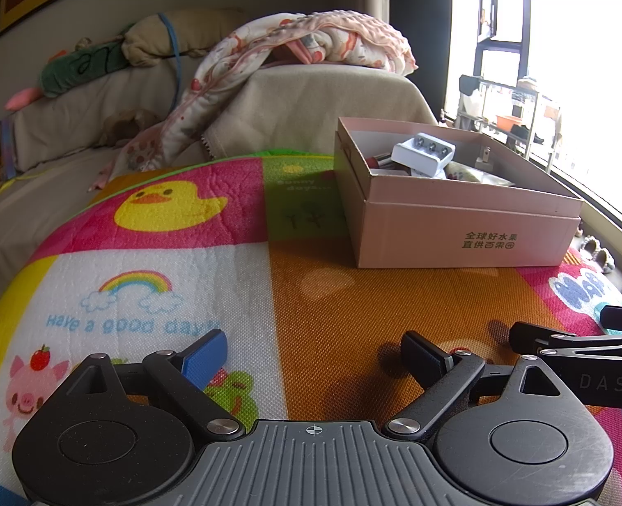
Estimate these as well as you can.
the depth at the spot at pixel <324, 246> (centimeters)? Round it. Estimated at 23 centimeters.
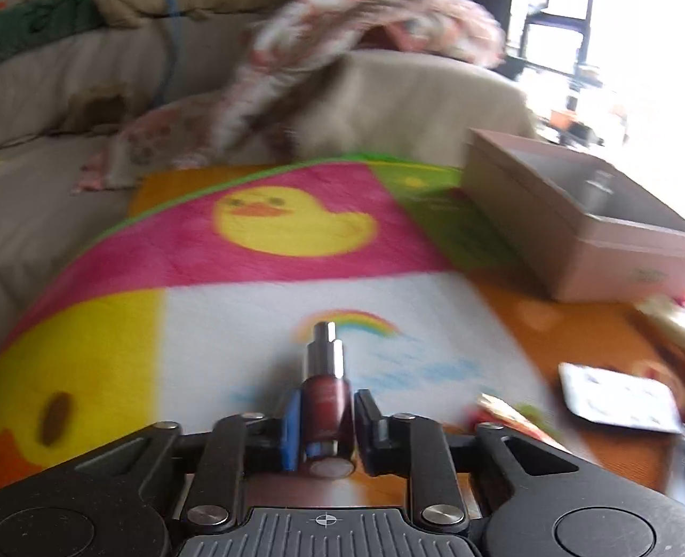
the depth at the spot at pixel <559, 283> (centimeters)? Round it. Estimated at 25 centimeters.
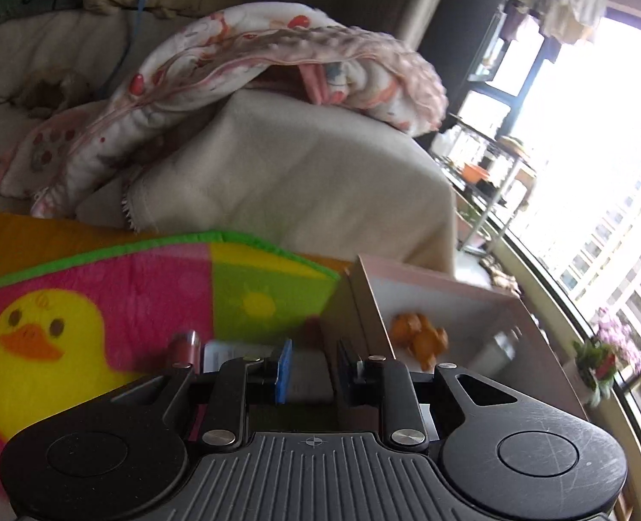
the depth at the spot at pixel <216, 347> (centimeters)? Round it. Estimated at 19 centimeters.
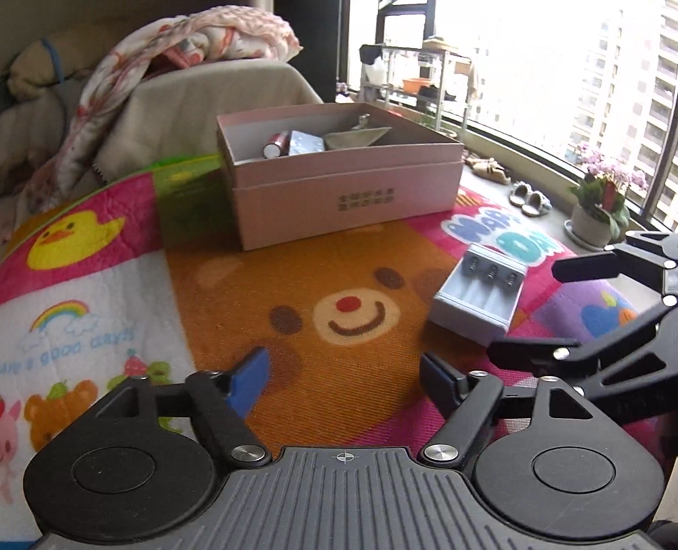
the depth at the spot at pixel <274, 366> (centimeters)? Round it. Estimated at 16 centimeters.
